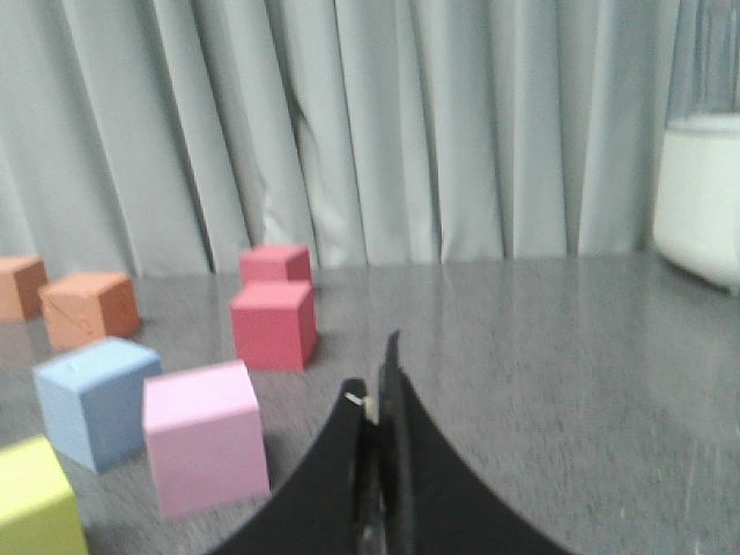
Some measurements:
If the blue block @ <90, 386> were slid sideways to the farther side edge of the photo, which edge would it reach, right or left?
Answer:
right
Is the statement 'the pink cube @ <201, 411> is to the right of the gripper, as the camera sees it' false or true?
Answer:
false
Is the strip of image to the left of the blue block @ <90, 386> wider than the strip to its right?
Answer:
no
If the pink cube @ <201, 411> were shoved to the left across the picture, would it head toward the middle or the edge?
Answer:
the edge
